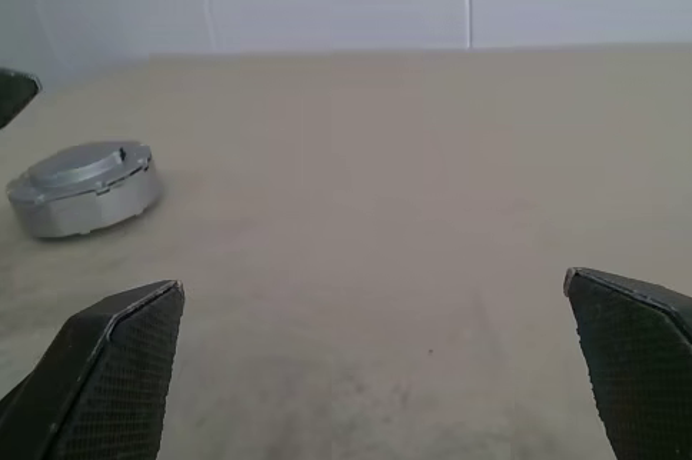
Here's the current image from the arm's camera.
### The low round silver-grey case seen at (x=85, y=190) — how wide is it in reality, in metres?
Probably around 0.082 m.

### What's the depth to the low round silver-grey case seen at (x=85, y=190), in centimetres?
31.6 cm from the camera.

